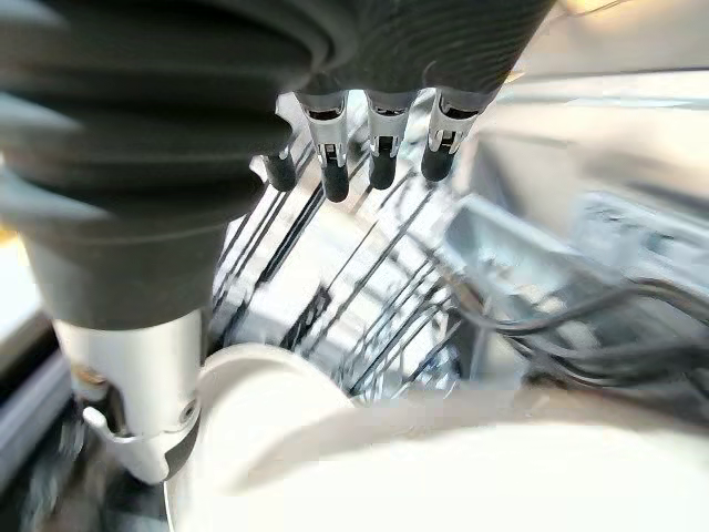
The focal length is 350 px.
The camera is separated from the point at x=101, y=200 by 0.05 metres.
The estimated depth of the point at x=696, y=501 from the camera is 0.12 metres.
The segment joining the point at x=185, y=303 and the point at x=687, y=498 has a length of 0.19 metres.
The point at x=696, y=501 and the point at x=73, y=54 sit about 0.21 metres from each other.
The distance between the lens and the point at x=188, y=427 is 0.09 metres.
